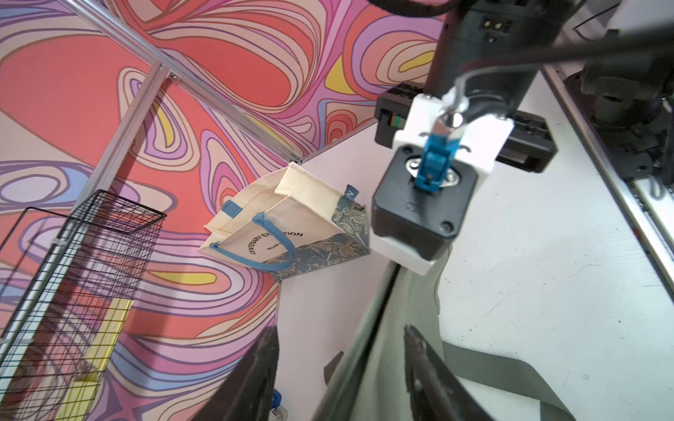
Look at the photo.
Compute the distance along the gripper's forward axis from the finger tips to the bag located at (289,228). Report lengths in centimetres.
35.0 centimetres.
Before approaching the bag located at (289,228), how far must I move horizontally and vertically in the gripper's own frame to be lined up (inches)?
4.0 inches to the left, 6.6 inches down.
